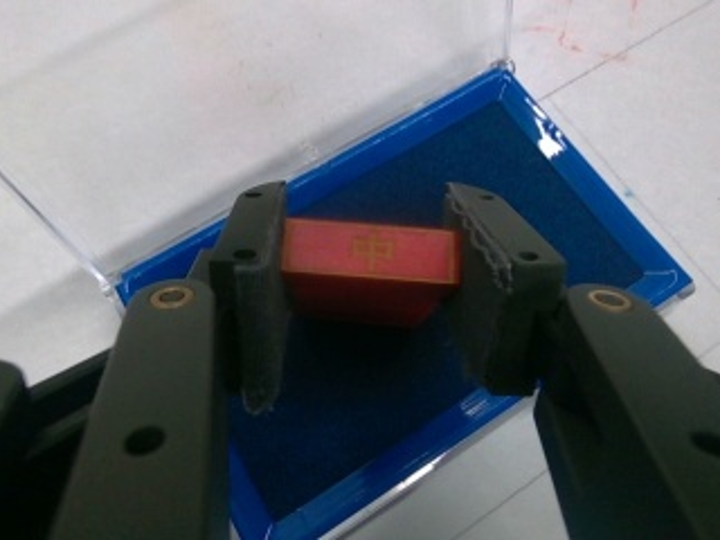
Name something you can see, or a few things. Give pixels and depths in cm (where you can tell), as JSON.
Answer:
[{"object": "shallow blue case", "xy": [532, 214]}, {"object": "red block", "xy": [367, 268], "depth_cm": 8.9}]

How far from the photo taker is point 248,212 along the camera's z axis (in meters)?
0.093

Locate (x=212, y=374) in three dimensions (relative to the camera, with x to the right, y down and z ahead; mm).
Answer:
(-19, 13, 61)

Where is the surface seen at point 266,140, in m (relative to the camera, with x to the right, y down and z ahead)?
(-0.031, -0.043, 0.161)

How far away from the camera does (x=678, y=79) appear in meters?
0.175

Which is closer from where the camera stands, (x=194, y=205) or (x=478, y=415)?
(x=478, y=415)

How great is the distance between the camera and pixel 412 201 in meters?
0.141

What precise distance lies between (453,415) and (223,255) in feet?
0.243

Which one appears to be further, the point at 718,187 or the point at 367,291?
the point at 718,187

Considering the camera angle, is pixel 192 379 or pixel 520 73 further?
pixel 520 73

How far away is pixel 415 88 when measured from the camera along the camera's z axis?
16.9 cm

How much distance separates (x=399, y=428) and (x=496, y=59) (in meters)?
0.131

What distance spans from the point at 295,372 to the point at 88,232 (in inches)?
3.24

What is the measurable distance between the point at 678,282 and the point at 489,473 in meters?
0.072

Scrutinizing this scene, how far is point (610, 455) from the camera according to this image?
6.0cm

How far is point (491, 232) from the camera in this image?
0.284 ft

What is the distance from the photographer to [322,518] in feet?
0.375

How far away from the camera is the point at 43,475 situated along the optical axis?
0.060 meters
